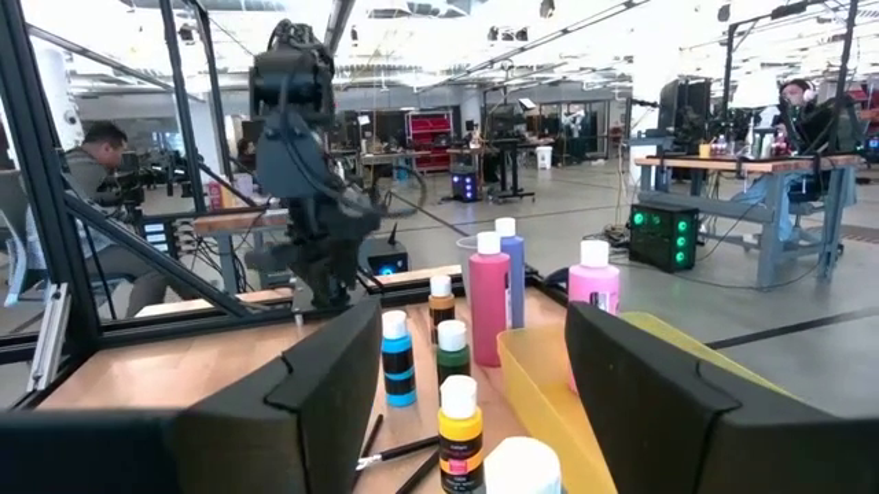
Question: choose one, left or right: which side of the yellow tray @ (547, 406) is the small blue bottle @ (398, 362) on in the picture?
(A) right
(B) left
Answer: (B) left

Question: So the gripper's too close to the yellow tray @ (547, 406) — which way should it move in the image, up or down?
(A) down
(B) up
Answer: (B) up

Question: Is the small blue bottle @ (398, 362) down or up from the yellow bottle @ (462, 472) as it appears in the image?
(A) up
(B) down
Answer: (A) up

